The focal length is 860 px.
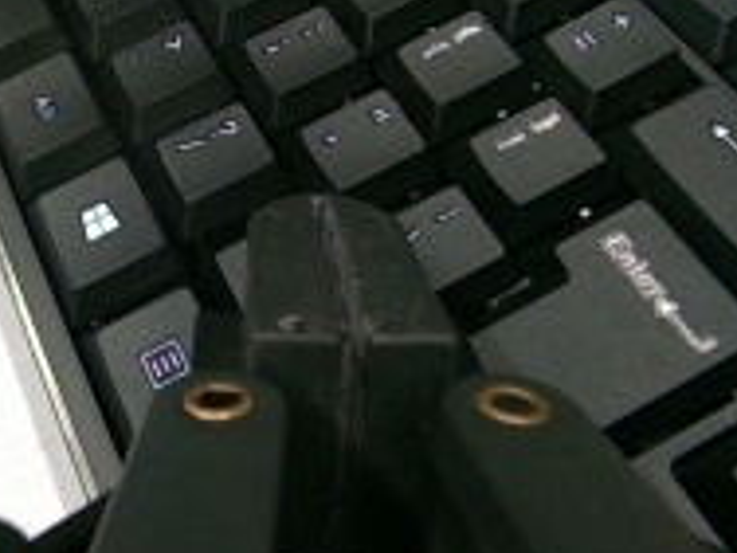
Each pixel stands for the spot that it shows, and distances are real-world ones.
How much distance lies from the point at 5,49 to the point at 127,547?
0.11 m

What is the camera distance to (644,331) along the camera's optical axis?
0.11m

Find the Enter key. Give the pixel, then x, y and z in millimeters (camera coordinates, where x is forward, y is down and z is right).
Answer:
(656, 296), at (111, 2, 34)

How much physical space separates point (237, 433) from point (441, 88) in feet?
0.24

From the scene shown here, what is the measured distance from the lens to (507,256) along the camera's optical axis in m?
0.11

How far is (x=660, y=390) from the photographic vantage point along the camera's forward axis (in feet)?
0.35

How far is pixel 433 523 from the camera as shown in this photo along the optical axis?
0.07 m

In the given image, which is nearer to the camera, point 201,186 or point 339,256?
point 339,256

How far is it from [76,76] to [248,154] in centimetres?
3.3

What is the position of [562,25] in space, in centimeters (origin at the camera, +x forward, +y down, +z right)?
(13.2, -3.8, 2.9)

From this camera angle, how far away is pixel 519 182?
11.7 centimetres

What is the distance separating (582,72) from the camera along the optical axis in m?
0.12

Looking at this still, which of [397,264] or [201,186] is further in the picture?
[201,186]

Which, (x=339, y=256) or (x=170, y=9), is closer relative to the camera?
(x=339, y=256)

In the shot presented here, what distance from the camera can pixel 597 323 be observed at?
0.11 m

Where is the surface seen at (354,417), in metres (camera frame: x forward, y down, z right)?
(0.073, 0.012, -0.001)

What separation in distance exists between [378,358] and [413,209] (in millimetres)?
49

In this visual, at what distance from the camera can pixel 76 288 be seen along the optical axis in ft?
0.37
